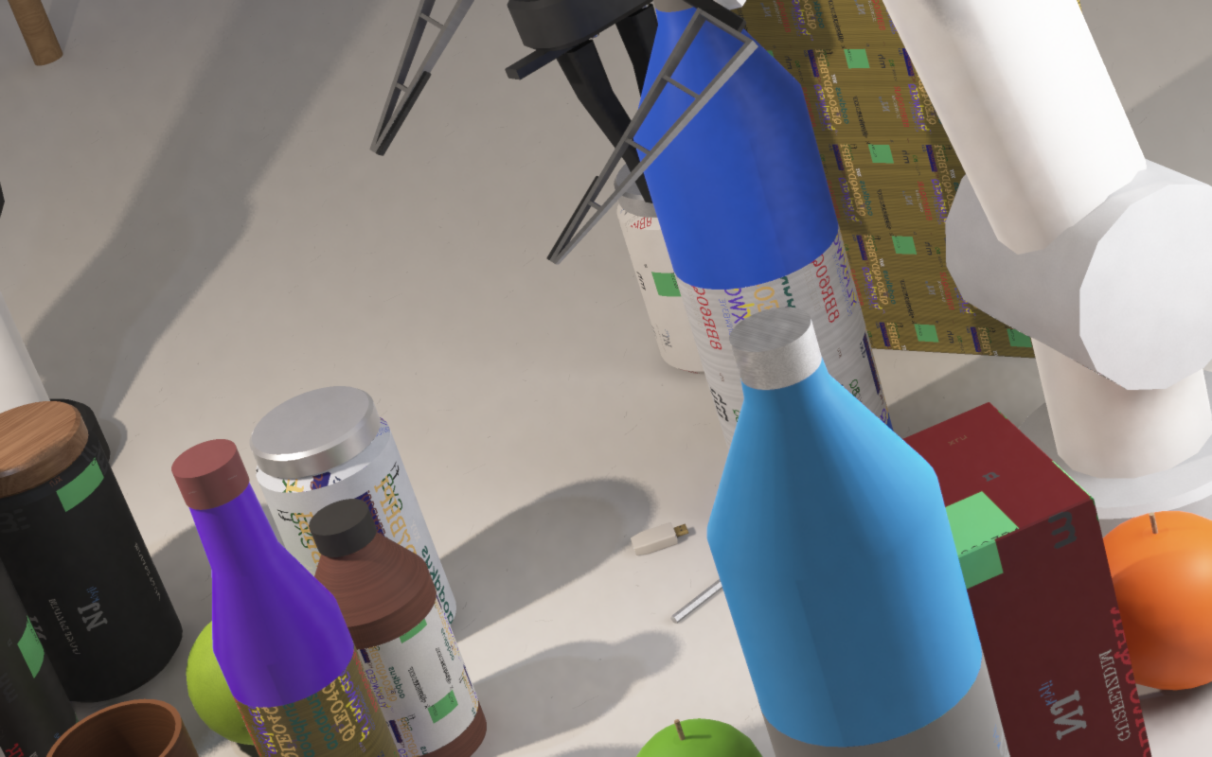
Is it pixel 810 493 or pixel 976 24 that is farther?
pixel 976 24

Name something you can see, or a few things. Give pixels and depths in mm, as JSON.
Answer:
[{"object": "bottle", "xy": [399, 634], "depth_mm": 1227}]

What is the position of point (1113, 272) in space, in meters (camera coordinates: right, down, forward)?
(0.233, -0.049, 1.174)

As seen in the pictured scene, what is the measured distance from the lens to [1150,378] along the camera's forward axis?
1206 mm

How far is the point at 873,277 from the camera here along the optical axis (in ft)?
4.83

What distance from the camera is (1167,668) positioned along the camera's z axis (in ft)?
3.71

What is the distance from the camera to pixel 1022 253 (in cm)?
120.7

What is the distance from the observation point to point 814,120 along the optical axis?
143.1 cm

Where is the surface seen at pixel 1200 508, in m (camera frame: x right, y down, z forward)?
(0.287, 0.063, 1.234)

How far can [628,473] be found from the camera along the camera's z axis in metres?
1.46

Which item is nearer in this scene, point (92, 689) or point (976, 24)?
point (976, 24)

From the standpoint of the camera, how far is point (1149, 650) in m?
1.13

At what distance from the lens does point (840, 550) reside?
35.71 inches

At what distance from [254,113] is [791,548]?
1.29m

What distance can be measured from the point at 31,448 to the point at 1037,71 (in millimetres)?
567

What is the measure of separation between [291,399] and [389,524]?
87mm

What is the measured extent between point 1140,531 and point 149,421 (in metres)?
0.77

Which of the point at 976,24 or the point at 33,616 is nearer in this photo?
the point at 976,24
